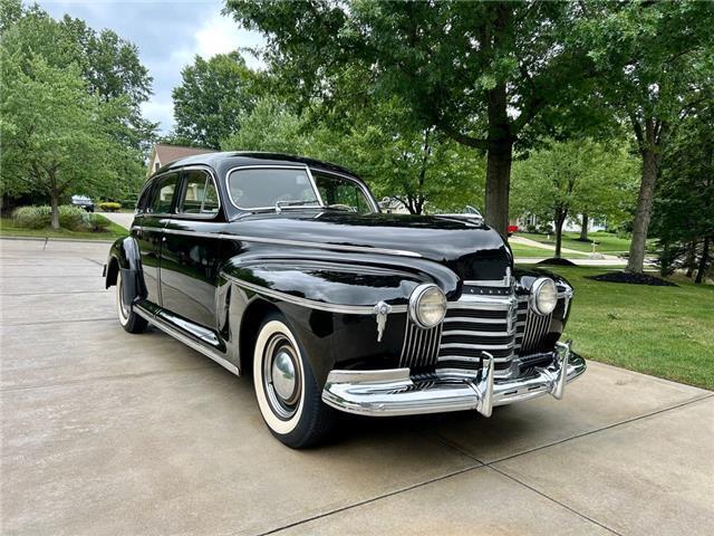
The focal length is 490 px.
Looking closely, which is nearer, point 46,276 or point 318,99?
point 46,276

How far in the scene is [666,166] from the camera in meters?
16.3

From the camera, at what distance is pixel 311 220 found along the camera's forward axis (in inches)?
138

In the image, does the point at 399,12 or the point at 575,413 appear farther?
the point at 399,12

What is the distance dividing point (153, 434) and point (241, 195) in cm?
193

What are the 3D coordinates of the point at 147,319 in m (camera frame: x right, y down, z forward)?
(-2.17, 0.54, 5.05)

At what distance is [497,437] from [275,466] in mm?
1472

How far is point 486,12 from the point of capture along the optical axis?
7305mm

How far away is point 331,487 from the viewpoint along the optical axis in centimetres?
252

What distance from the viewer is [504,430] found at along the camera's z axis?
333cm

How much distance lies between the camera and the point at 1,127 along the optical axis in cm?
1634

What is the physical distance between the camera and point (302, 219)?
358 cm

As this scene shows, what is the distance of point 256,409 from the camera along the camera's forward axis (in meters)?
3.54

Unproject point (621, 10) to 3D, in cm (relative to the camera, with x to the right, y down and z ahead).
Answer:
(354, -344, 650)

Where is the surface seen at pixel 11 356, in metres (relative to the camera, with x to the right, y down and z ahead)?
(-3.20, 0.82, 4.51)

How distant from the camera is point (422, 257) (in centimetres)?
292

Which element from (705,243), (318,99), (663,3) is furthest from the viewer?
(705,243)

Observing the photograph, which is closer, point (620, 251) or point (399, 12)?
point (399, 12)

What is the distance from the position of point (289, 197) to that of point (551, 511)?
2969mm

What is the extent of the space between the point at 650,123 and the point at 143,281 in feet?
46.2

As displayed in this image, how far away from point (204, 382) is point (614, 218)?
18.9 meters

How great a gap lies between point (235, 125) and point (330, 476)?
5914 centimetres

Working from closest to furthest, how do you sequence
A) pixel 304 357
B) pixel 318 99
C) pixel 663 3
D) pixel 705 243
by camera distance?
pixel 304 357, pixel 663 3, pixel 318 99, pixel 705 243
